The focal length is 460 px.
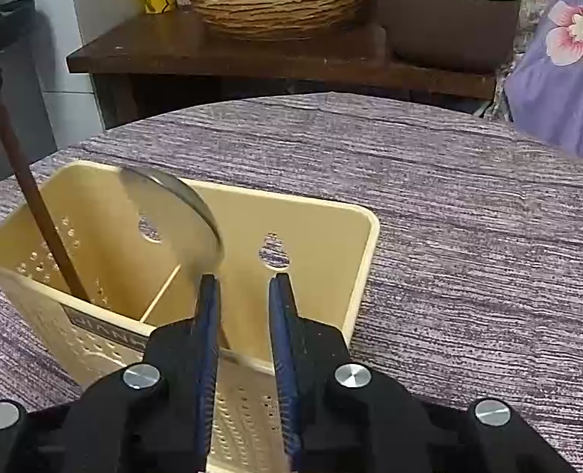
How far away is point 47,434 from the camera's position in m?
0.07

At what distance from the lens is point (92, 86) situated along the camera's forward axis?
895 mm

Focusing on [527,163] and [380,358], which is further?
[527,163]

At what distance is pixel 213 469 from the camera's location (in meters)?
0.23

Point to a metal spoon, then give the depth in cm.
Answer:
(178, 213), 18.6 cm

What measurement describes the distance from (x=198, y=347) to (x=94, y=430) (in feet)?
0.10

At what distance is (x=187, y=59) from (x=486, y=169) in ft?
1.75

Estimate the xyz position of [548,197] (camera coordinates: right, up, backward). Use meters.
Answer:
(0.250, 0.029, -0.396)

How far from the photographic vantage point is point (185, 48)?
2.489 ft

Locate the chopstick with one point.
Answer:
(31, 189)

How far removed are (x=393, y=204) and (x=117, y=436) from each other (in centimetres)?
36.5

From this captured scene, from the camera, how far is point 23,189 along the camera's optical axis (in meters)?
0.16

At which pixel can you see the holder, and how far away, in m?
[316, 227], 0.173 m

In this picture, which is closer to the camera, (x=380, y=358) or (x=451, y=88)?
(x=380, y=358)

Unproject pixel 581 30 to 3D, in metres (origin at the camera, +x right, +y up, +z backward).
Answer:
(0.456, 0.290, -0.550)

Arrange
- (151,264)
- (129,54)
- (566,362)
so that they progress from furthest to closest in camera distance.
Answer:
(129,54), (566,362), (151,264)

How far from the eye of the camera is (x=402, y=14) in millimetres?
599

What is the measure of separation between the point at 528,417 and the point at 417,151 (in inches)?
11.80

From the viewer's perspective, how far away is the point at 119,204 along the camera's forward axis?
0.20 m

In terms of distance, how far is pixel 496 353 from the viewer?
284 millimetres

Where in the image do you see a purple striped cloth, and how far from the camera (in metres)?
[503, 288], 0.325 metres
